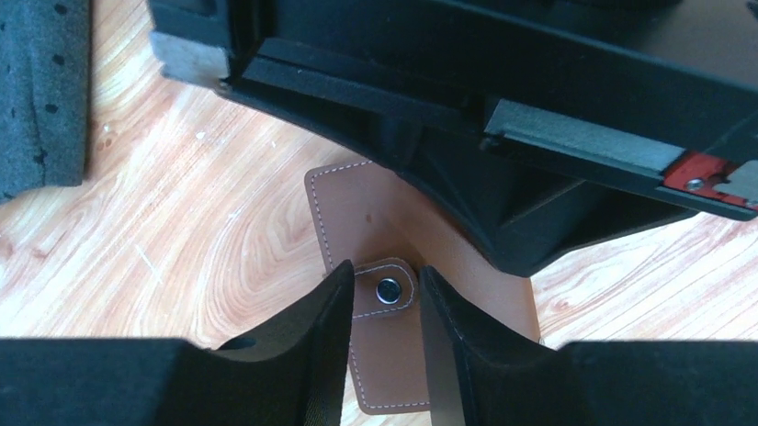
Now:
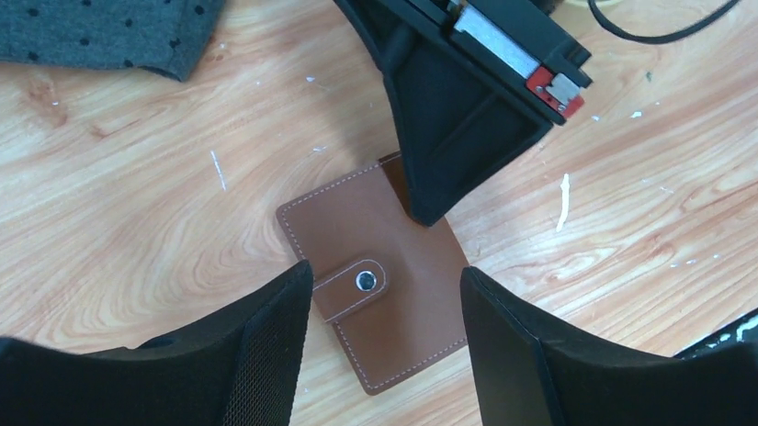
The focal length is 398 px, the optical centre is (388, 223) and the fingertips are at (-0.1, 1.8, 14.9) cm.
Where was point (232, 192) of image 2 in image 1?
[169, 283]
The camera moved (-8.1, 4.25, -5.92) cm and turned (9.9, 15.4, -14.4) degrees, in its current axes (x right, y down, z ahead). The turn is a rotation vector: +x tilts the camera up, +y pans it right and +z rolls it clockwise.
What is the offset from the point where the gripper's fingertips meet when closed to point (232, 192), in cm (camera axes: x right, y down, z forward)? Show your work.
In image 1: (169, 283)
Lens distortion: small
With the camera's turn undone = (169, 283) rotated by (-9.9, -15.4, 14.4) degrees = (-32, 289)
Parallax in x = -32 - 232 = -264 px
Pixels from centre = -32 - 388 = -420 px
Depth = (focal length * move right - pixels from centre * move ahead) / parallax = (398 * (-8.1) - (-420) * (-5.92)) / (-264) = (-3223.8 - 2486.4) / (-264) = -5710.2 / (-264) = 21.6 cm
Right of the camera = (x - centre x) * depth / focal length = (232 - 388) * 21.6 / 398 = -8.5 cm
Down from the camera = (y - centre y) * depth / focal length = (192 - 223) * 21.6 / 398 = -1.7 cm
Offset = (right, down, depth) - fingertips = (-8.5, -1.7, 21.6) - (-0.1, 1.8, 14.9) = (-8.4, -3.5, 6.7) cm
Between the fingers? no
